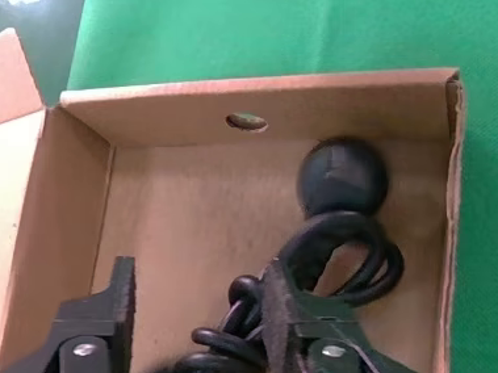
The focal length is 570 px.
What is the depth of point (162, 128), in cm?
28.7
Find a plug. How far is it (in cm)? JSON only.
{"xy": [342, 174], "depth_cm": 23.9}
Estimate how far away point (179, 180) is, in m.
0.296
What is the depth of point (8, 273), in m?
0.275
